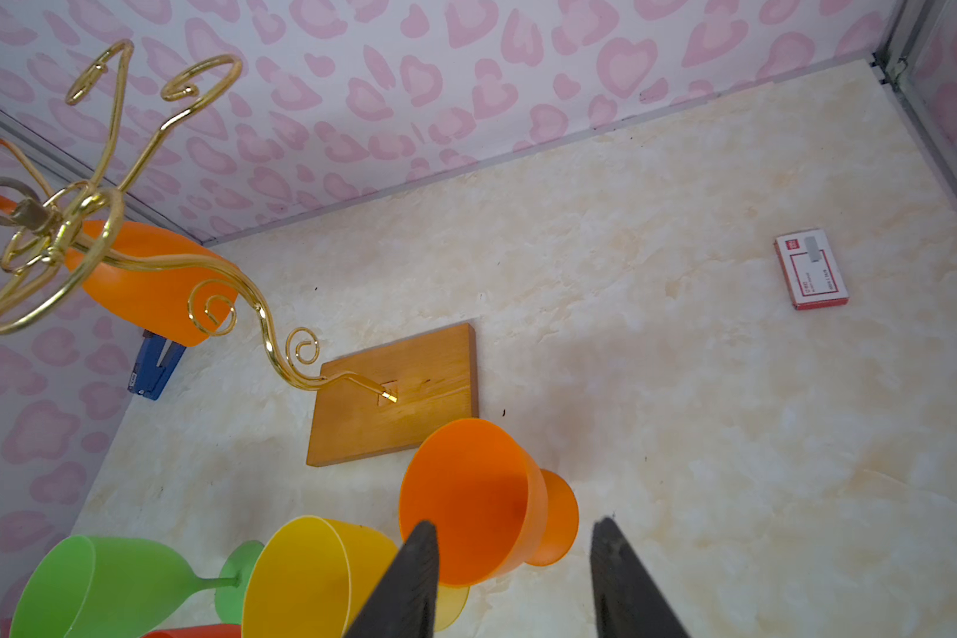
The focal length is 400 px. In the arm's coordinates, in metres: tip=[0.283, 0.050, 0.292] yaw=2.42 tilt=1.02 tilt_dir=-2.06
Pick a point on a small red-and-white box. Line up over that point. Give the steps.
Small red-and-white box: pixel (813, 277)
Going straight down, the gripper lands at: (633, 555)
Gap right in the picture ≈ 0.190 m
Gap up in the picture ≈ 0.205 m
Picture right, in the arm's axes = (cos(yaw), sin(yaw)) = (cos(2.42), sin(2.42)) = (-0.751, 0.661)
Picture up, in the arm's axes = (-sin(yaw), cos(yaw)) = (-0.661, -0.751)
Move = gap right * picture right + gap up * picture up = 0.190 * (-0.751, 0.661) + 0.205 * (-0.661, -0.751) = (-0.278, -0.028) m
New position = tip + move = (0.283, 0.050) + (-0.278, -0.028) = (0.005, 0.022) m
Distance to move = sqrt((-0.278)^2 + (-0.028)^2) = 0.279 m
Lined up before the move (within 0.02 m)? 0.279 >= 0.02, so no
